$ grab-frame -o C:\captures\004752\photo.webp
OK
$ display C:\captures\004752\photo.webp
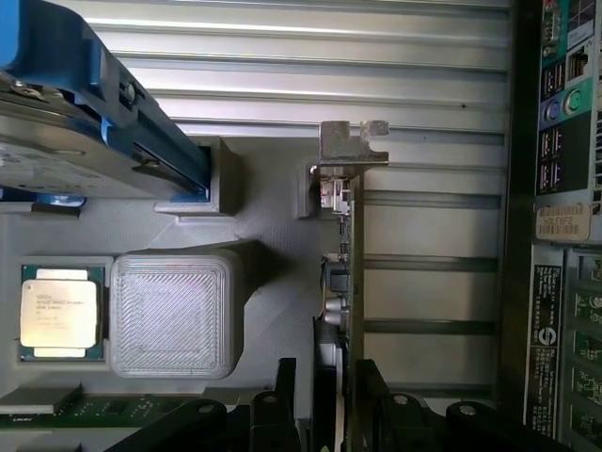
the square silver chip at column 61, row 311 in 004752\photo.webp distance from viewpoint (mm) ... 202
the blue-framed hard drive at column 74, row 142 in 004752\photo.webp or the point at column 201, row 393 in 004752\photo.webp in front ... blue-framed hard drive at column 74, row 142 in 004752\photo.webp
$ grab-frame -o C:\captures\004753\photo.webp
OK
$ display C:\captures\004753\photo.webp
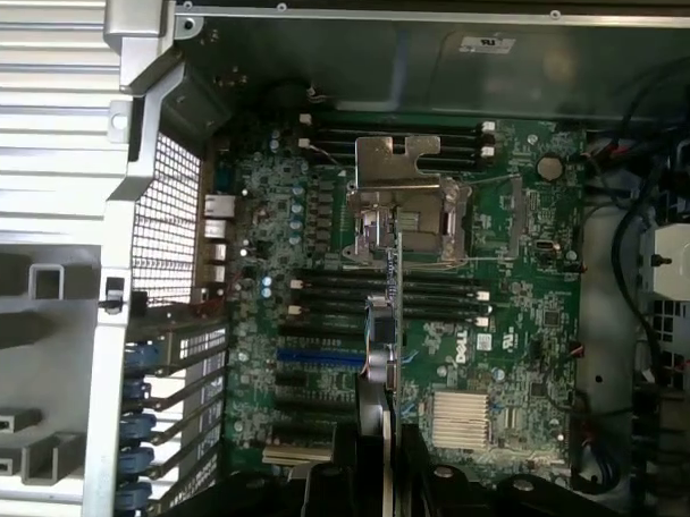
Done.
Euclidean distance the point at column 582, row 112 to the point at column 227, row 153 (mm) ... 291
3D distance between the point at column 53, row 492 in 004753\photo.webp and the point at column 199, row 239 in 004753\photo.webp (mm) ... 276
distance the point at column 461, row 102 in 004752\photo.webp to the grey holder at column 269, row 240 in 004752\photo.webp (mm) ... 146
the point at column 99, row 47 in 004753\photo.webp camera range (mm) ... 417
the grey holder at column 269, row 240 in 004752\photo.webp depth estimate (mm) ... 220
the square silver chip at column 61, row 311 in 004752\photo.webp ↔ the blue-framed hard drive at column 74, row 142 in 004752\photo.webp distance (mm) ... 141
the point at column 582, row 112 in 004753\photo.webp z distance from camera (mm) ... 352
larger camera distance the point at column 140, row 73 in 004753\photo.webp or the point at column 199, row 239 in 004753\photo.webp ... point at column 199, row 239 in 004753\photo.webp
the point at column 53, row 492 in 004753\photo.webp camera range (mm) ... 392
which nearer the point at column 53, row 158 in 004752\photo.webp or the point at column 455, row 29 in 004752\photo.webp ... point at column 53, row 158 in 004752\photo.webp
